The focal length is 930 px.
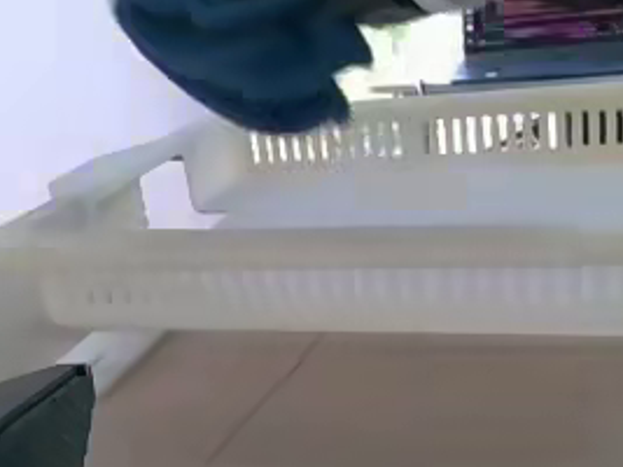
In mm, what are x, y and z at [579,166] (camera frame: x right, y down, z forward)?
(152, -37, 534)

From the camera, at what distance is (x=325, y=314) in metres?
0.350

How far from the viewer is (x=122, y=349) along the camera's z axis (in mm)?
465

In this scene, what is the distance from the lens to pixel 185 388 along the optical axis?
1.471 ft

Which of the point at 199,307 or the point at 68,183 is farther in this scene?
the point at 68,183

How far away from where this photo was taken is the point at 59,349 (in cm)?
51.7

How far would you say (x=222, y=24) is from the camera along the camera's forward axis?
0.328 metres

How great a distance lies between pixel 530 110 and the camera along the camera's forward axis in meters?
0.536

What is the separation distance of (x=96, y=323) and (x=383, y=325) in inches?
5.00

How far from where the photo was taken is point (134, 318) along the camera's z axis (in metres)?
0.382

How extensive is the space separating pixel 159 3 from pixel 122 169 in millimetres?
194

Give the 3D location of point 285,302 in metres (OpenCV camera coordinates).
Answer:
(-0.010, 0.027, 0.352)

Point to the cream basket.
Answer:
[514, 229]

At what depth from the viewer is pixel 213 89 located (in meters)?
0.349

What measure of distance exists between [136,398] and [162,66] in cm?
17.7

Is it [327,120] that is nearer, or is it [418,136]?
[327,120]

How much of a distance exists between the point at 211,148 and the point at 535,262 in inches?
12.38
